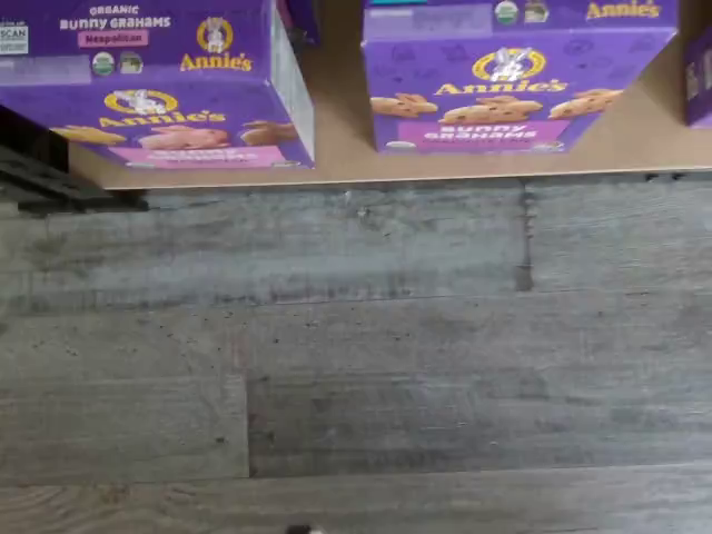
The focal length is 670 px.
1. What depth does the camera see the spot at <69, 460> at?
Around 564 millimeters
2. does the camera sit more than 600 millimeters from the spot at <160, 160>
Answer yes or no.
No
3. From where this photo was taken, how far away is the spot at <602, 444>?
Around 539 millimeters
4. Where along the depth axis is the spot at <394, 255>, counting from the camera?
Around 562 millimeters
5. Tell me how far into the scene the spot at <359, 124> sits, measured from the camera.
Around 498 millimeters
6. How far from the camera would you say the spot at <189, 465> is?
Around 557 millimeters
